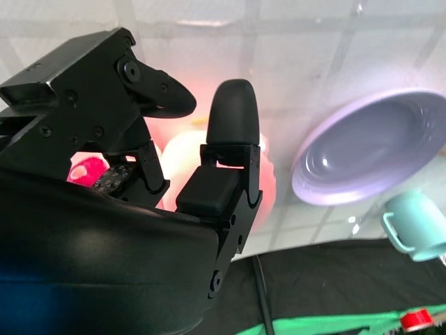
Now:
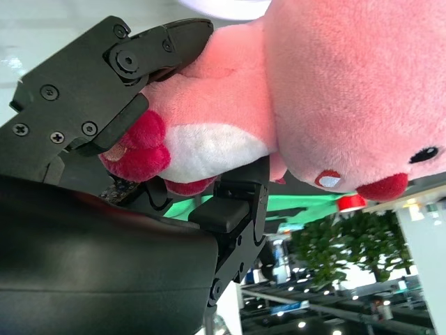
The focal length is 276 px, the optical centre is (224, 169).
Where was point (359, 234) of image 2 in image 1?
out of view
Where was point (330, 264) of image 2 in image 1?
out of view
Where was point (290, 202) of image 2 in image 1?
[355, 322]
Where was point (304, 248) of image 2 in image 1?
out of view
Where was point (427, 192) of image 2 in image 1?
out of view
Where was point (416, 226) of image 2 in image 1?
out of view
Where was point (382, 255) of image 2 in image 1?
out of view
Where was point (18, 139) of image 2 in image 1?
on the gripper
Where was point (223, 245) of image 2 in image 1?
on the gripper
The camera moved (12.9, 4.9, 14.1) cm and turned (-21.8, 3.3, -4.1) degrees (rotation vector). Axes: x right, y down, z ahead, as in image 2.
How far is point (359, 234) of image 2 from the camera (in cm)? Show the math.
Same point in image 1: out of view, so can't triangulate
Depth by eye ~ 408.6 cm
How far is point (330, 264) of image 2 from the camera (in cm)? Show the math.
Same point in image 1: out of view, so can't triangulate
Depth by eye ~ 431.0 cm
